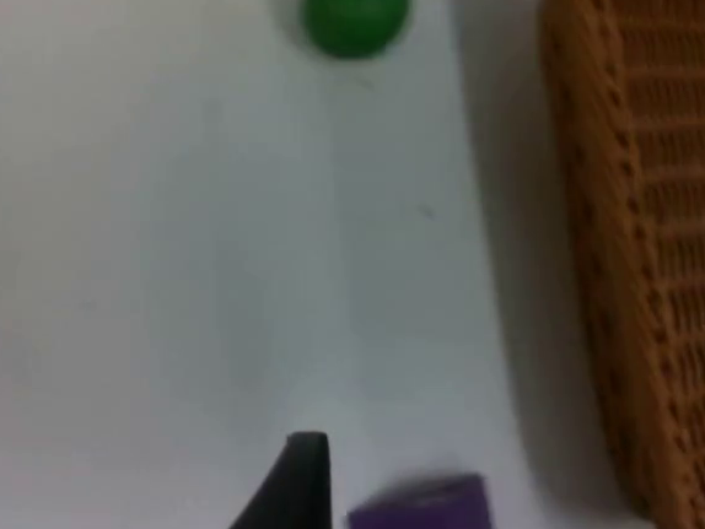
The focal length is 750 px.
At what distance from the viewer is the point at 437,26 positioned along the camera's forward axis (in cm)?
33.0

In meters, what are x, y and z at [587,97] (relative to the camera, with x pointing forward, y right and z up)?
(0.297, 0.092, 0.065)

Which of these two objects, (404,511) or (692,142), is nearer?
(404,511)

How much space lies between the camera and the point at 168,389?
26.5 centimetres

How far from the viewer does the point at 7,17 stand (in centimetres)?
27.4

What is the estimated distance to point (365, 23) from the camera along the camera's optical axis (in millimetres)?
289

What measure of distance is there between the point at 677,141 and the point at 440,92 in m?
0.116

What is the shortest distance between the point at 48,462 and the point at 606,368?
0.210m

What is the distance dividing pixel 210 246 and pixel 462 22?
152mm

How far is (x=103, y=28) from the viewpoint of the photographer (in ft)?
0.933

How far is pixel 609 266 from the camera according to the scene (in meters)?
0.291

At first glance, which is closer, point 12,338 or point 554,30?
point 12,338

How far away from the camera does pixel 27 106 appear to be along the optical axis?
10.63 inches

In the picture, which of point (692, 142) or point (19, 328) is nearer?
point (19, 328)

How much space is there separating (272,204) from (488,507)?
0.143m

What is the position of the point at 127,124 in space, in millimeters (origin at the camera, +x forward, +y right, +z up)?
(280, -83, 52)

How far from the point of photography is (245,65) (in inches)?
11.76

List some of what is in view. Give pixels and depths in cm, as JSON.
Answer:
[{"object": "purple block", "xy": [423, 519], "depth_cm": 26.6}, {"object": "green ball", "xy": [355, 7], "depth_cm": 28.6}]
